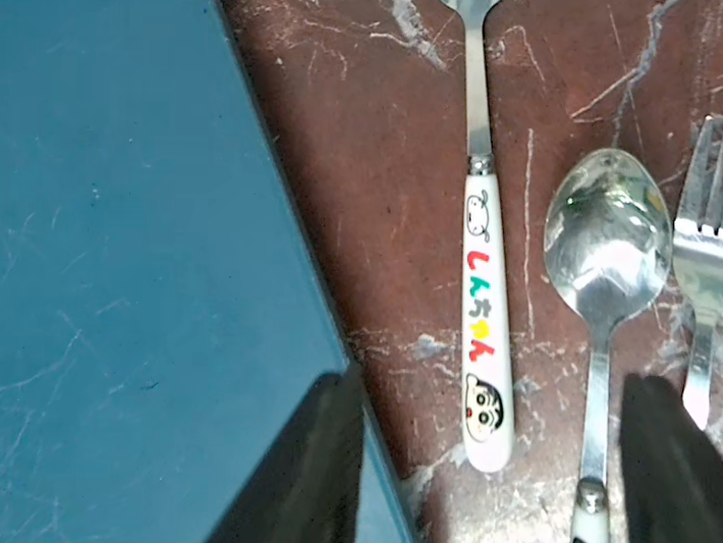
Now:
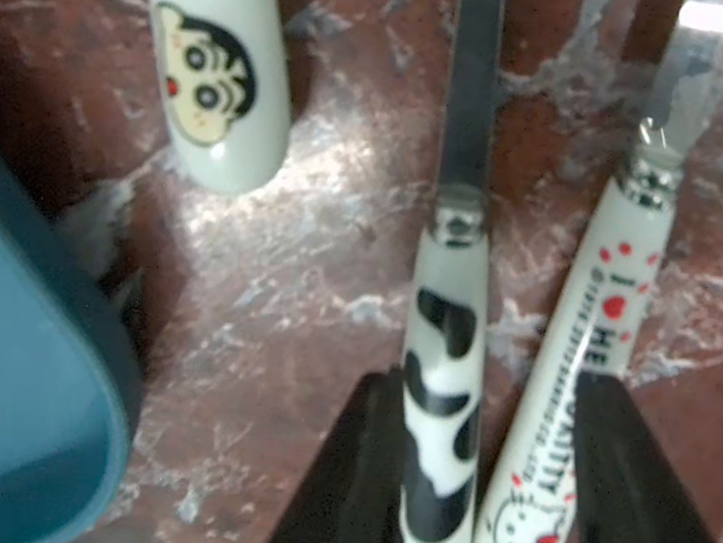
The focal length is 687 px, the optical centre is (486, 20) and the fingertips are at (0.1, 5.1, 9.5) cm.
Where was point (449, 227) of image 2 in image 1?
[588, 504]
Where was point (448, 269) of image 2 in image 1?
[588, 526]
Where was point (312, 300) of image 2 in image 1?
out of view
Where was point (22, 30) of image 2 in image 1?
[399, 383]
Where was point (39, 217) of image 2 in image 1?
[398, 479]
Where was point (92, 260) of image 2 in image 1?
[412, 510]
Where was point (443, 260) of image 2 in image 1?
[586, 521]
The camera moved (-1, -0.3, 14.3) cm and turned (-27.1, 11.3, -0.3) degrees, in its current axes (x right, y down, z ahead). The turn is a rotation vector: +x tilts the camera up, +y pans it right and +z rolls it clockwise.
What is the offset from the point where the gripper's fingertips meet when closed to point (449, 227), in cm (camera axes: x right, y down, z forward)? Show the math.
Same point in image 1: (588, 504)
Lens distortion: small, but non-square pixels can throw off triangulation
Depth by eye ≈ 9.8 cm
Right of the camera ≈ -0.5 cm
Down from the camera ≈ 2.8 cm
Offset = (right, down, depth) - fingertips = (-0.5, 2.8, 9.8) - (0.1, 5.1, 9.5) = (-0.6, -2.3, 0.3) cm
Between the fingers? no
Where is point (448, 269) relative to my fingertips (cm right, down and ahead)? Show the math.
Same point in image 1: (588, 526)
Lens distortion: small, but non-square pixels can throw off triangulation
Depth by eye ≈ 9.9 cm
Right of the camera ≈ -0.5 cm
Down from the camera ≈ 3.3 cm
Offset = (right, down, depth) - fingertips = (-0.5, 3.3, 9.9) - (0.1, 5.1, 9.5) = (-0.6, -1.8, 0.4) cm
Between the fingers? maybe
